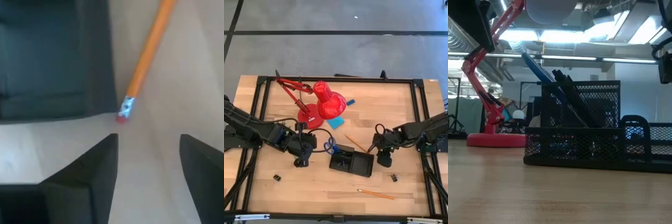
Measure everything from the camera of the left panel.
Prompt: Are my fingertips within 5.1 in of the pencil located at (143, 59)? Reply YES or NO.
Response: YES

